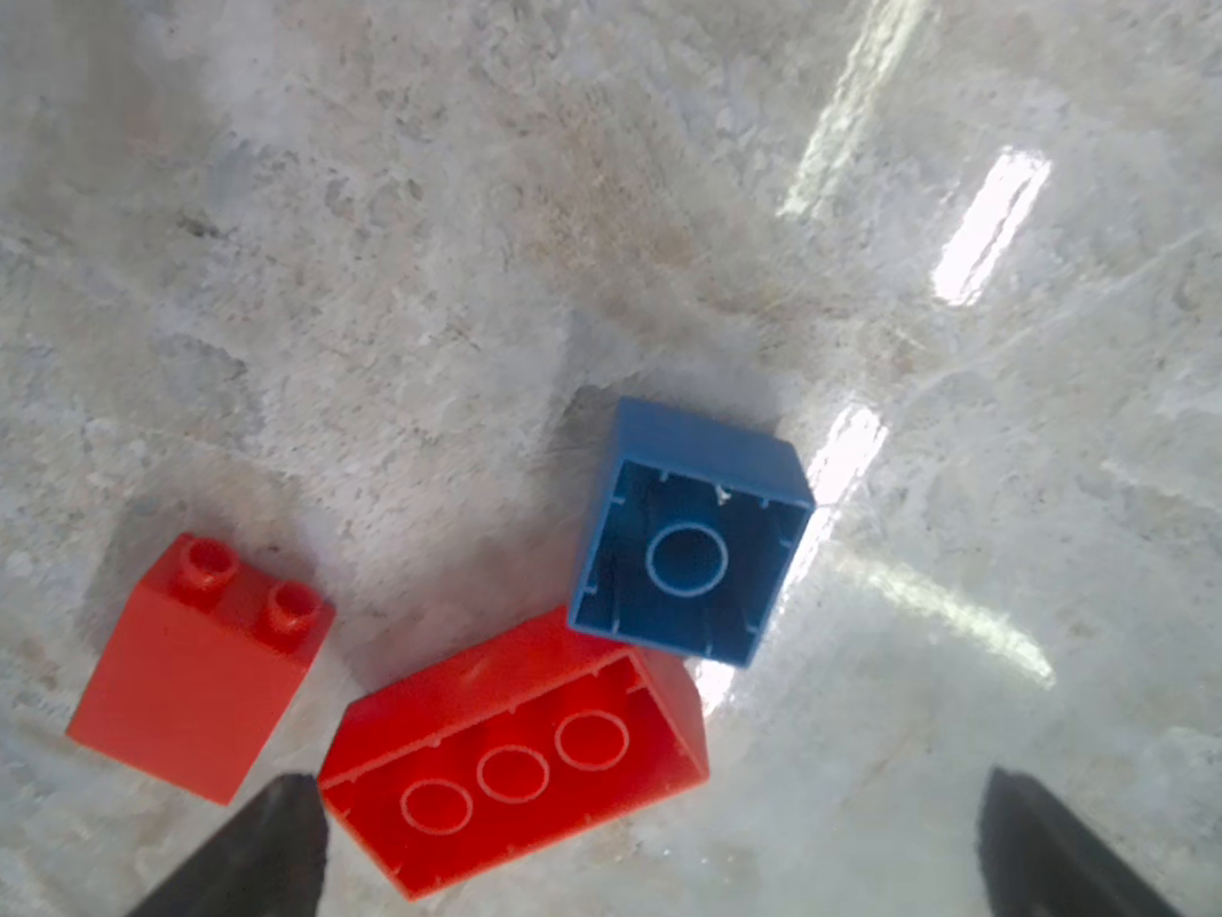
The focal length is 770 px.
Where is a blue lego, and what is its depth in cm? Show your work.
Position in the image: (706, 505)
Opposite edges: (596, 511), (789, 561)
Span in the image = sqrt((789 - 596)^2 + (561 - 511)^2) = 199 px
Actual span: about 3.3 cm
Distance from the camera = focal length * actual span / span in the image = 770 * 3.3 / 199 = 12.8 cm
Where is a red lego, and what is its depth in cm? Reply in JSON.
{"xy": [531, 738], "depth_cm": 13.7}
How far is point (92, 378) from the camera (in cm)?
13.2
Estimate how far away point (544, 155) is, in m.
0.120
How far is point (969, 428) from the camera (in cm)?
13.9
